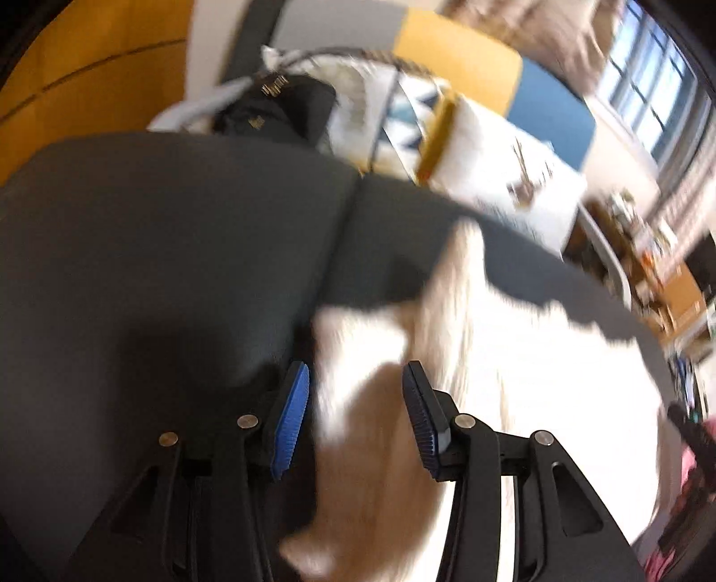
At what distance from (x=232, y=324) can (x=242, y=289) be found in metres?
0.028

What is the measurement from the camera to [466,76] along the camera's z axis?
1.795ft

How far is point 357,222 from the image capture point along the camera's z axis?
247mm

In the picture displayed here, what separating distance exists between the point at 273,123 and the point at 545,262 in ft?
2.015

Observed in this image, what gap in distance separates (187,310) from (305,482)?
0.127m

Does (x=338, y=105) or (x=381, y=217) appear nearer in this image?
(x=381, y=217)

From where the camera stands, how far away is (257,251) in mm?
197

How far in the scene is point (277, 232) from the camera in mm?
214

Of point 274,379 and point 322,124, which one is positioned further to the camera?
point 322,124

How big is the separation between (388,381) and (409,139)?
67.3cm

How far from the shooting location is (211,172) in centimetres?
24.7

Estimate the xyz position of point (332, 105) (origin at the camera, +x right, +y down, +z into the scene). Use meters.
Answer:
(-0.049, -0.453, 0.527)

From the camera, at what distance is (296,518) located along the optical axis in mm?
104

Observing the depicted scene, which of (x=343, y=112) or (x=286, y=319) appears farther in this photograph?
(x=343, y=112)

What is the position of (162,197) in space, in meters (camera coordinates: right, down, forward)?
(-0.188, -0.101, 0.209)

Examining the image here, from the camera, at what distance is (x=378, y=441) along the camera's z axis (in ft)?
0.384

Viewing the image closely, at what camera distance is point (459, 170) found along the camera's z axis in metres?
0.636

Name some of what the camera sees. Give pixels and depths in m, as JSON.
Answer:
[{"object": "cream knit garment", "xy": [515, 357], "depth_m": 0.172}, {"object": "black bag", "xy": [277, 112], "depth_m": 0.515}]
